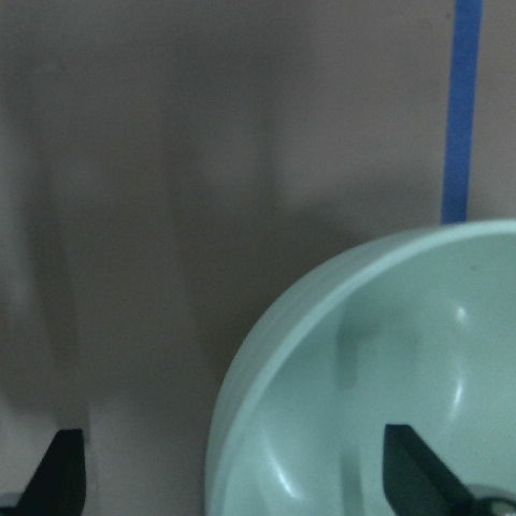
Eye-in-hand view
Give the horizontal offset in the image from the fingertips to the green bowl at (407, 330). 61 mm right
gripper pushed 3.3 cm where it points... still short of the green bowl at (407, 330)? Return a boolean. False
